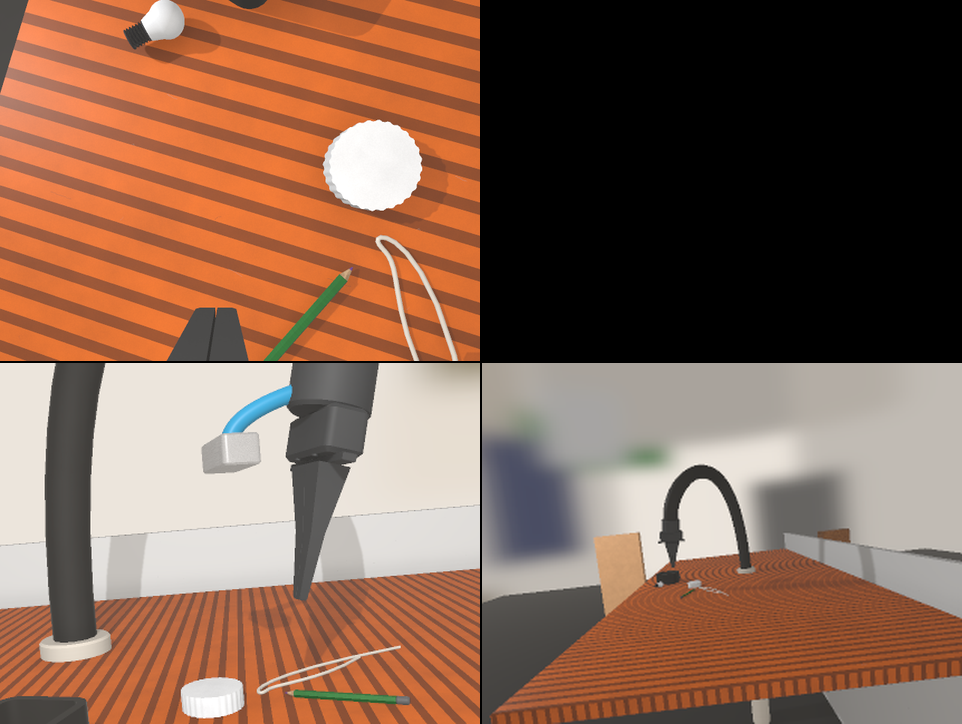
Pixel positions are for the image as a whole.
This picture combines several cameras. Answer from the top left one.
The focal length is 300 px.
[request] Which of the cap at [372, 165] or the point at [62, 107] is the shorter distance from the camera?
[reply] the cap at [372, 165]
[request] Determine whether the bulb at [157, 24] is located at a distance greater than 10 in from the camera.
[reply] no
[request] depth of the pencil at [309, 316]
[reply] 7.8 in
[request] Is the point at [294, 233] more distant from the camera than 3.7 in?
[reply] yes
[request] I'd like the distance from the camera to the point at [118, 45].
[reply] 8.5 in
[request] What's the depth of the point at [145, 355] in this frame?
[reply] 8.3 in
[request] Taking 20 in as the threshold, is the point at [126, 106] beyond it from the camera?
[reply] no
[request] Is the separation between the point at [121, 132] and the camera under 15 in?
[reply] yes
